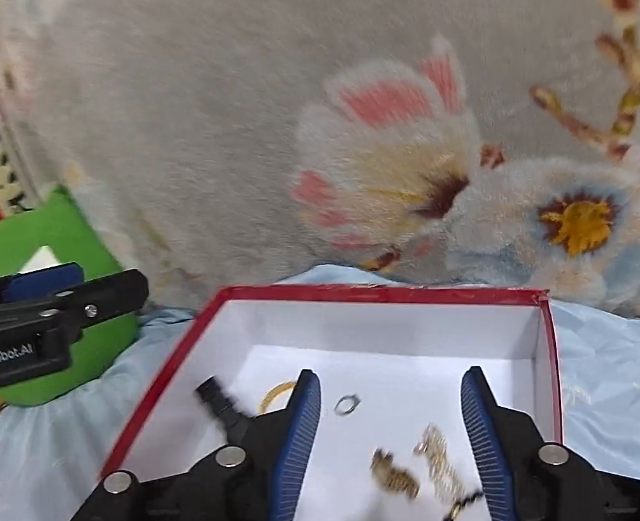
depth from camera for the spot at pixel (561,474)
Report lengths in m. 0.058 m.
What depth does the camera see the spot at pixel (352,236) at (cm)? 38.1 cm.
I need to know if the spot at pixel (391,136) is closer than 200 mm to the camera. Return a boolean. False
